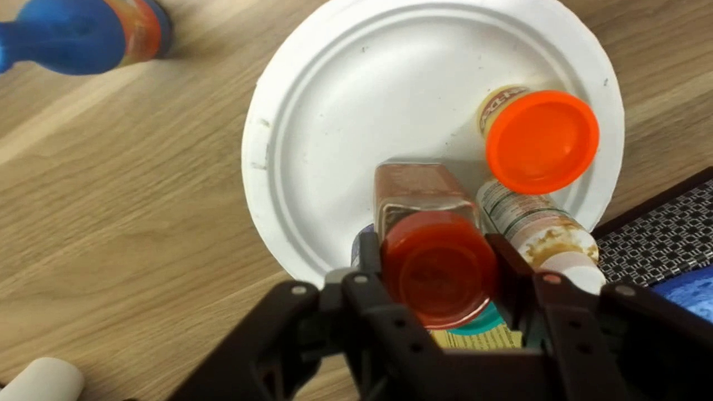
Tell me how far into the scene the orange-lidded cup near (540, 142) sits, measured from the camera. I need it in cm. Close to 19.3 cm.
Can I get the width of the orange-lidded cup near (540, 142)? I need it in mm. Around 53 mm across.
